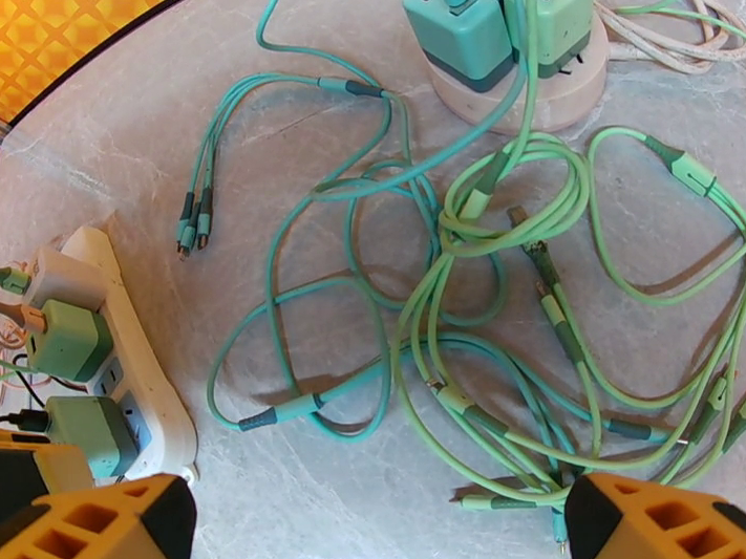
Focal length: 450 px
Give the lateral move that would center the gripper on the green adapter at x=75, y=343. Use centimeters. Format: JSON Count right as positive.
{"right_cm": -17.1}
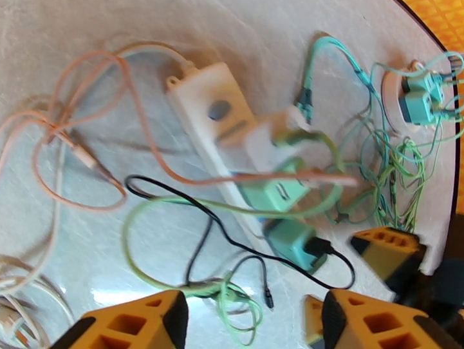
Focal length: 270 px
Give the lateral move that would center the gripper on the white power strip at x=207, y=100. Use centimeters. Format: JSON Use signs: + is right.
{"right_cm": -3.5}
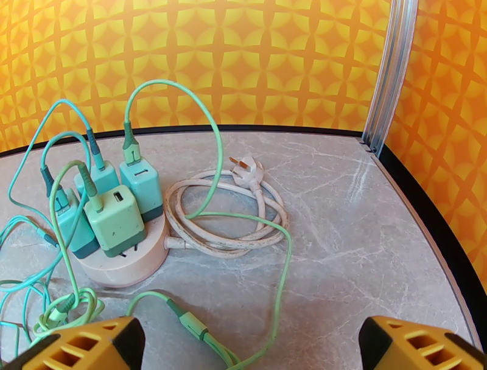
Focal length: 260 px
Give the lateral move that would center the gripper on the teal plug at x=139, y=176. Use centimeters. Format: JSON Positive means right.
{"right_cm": -9.2}
